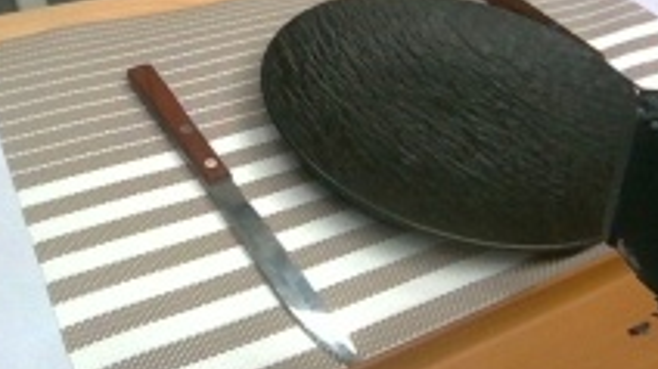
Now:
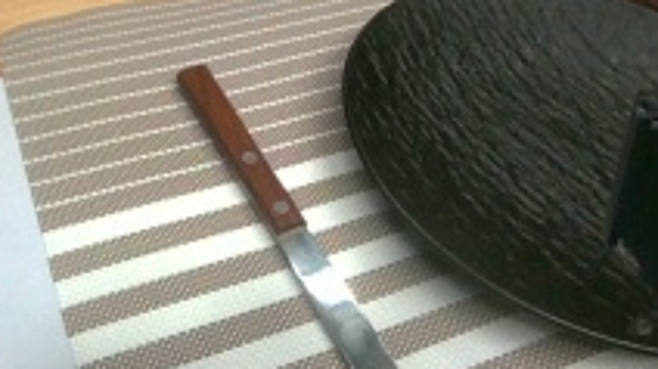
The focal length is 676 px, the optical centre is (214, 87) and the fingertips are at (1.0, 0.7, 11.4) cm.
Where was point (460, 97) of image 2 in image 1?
[359, 82]
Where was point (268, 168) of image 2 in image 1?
[202, 137]
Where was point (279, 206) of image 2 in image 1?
[209, 162]
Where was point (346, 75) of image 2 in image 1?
[264, 66]
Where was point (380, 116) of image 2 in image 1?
[292, 95]
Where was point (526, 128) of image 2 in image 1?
[411, 103]
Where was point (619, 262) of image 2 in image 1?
[482, 193]
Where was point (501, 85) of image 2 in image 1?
[392, 72]
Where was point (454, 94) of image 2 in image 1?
[354, 79]
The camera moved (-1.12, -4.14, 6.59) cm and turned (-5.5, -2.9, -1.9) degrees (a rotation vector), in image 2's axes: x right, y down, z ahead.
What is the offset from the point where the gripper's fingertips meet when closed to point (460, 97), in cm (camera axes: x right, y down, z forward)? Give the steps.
In image 1: (359, 82)
Lens distortion: small
With the camera's turn undone = (359, 82) rotated by (5.5, 2.9, 1.9) degrees = (397, 22)
Parallax in y = 22 - 97 = -75 px
Pixels from centre = 22 - 87 = -65 px
Depth = (focal length * move down - pixels from centre * move ahead) / parallax = (676 * (-4.14) - (-65) * 6.59) / (-75) = (-2798.64 - (-428.35)) / (-75) = -2370.29 / (-75) = 31.6 cm
Right of the camera = (x - centre x) * depth / focal length = (460 - 214) * 31.6 / 676 = 11.5 cm
Down from the camera = (y - centre y) * depth / focal length = (97 - 87) * 31.6 / 676 = 0.5 cm
From the fingertips = (right, down, depth) - fingertips = (11.5, 0.5, 31.6) - (1.0, 0.7, 11.4) = (10.5, -0.2, 20.2) cm
Between the fingers? no
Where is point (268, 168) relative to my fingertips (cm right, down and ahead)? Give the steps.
In image 1: (202, 137)
Lens distortion: small
With the camera's turn undone = (202, 137) rotated by (5.5, 2.9, 1.9) degrees = (236, 72)
Parallax in y = 72 - 168 = -96 px
Pixels from centre = 72 - 87 = -15 px
Depth = (focal length * move down - pixels from centre * move ahead) / parallax = (676 * (-4.14) - (-15) * 6.59) / (-96) = (-2798.64 - (-98.85)) / (-96) = -2699.79 / (-96) = 28.1 cm
Right of the camera = (x - centre x) * depth / focal length = (268 - 214) * 28.1 / 676 = 2.2 cm
Down from the camera = (y - centre y) * depth / focal length = (168 - 87) * 28.1 / 676 = 3.4 cm
From the fingertips = (right, down, depth) - fingertips = (2.2, 3.4, 28.1) - (1.0, 0.7, 11.4) = (1.2, 2.7, 16.7) cm
Between the fingers? no
